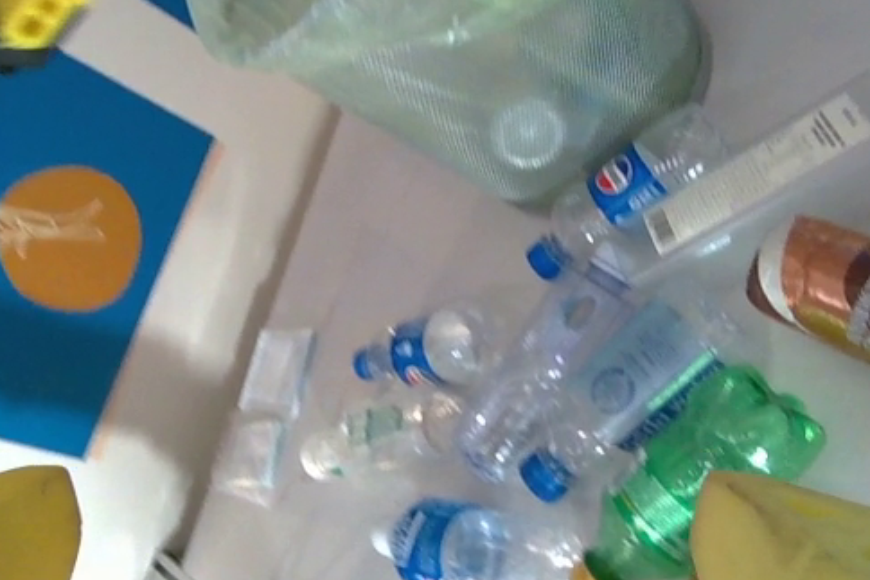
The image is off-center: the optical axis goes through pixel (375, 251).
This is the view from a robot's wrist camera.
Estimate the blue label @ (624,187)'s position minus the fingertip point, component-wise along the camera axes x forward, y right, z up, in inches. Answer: (14.6, 6.4, 3.0)
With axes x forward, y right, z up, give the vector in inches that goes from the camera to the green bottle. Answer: (13.8, 7.1, -3.4)
